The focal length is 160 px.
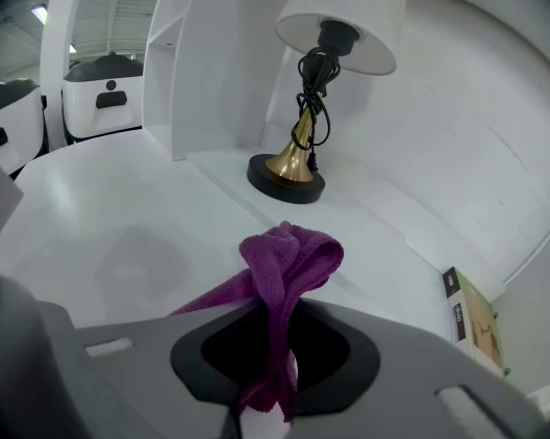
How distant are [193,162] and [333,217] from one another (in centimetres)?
25.2

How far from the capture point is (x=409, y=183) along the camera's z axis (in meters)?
0.232

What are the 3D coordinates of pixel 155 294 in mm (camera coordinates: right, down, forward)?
(-95, 60, 102)

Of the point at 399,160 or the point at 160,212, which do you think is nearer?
the point at 160,212

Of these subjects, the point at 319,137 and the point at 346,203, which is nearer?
the point at 346,203

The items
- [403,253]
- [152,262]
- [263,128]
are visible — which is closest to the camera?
[152,262]

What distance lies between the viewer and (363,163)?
0.271m

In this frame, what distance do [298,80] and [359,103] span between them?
0.491 feet

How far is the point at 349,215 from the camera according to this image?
0.793ft

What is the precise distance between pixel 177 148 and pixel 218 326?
0.949 ft

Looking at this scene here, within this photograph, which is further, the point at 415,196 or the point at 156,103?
the point at 156,103

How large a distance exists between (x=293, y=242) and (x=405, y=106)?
12.33 inches

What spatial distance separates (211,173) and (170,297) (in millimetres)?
183

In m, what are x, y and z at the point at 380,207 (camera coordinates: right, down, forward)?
(0.202, -0.023, 0.267)

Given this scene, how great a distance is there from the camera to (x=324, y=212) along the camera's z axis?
22.8 cm

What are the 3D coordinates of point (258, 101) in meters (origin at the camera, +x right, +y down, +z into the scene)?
(-0.038, -0.262, 0.303)

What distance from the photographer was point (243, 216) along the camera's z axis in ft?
0.624

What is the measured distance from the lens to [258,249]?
0.336 feet

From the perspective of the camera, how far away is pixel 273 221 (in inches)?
7.30

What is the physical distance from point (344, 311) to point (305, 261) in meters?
0.040

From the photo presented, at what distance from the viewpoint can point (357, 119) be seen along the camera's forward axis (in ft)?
0.823

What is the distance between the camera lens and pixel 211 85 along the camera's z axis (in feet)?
0.696

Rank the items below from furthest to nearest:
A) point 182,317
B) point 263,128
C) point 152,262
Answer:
point 263,128 > point 152,262 > point 182,317
